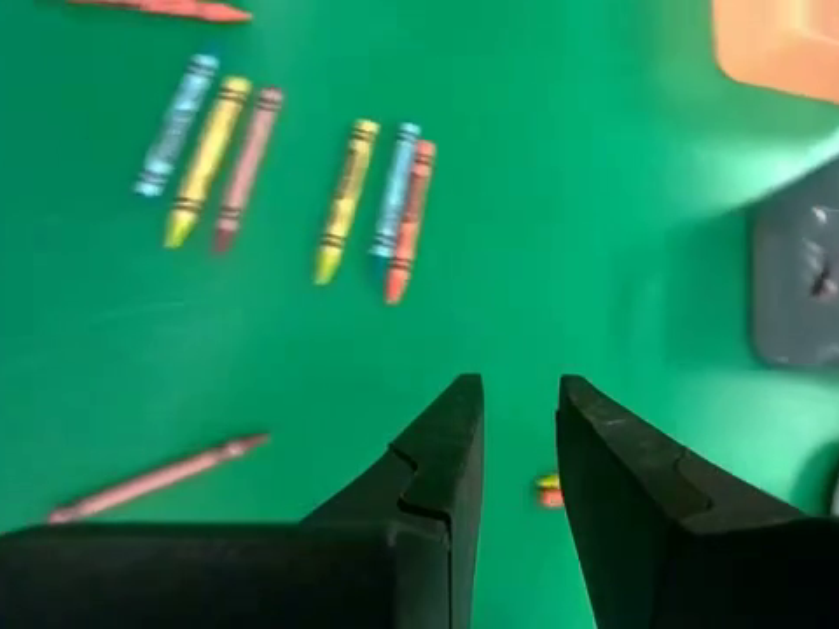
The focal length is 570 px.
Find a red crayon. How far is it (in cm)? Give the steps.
Location: (423, 149)
Endpoints: (392, 303), (429, 142)
Span in pixels = √((429 - 392)² + (303 - 142)²) = 165 px
Actual span ≈ 9.2 cm
Depth = focal length · actual span / span in pixels = 570 · 9.2 / 165 = 31.8 cm
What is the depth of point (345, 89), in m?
0.307
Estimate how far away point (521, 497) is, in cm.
31.0
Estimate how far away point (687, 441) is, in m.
0.352
